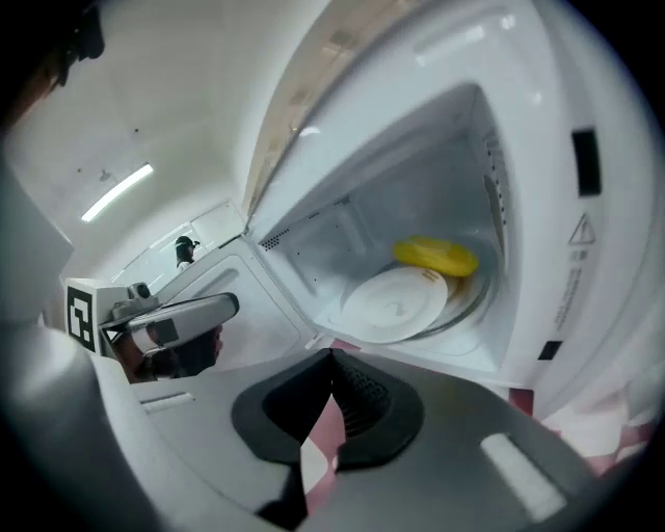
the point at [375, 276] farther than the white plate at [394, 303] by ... 82 mm
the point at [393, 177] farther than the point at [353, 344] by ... 45 mm
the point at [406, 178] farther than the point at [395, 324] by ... 79 mm
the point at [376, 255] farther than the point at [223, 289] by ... 168 mm
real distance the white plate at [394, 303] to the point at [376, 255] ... 193 mm
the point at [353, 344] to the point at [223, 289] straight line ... 226 mm
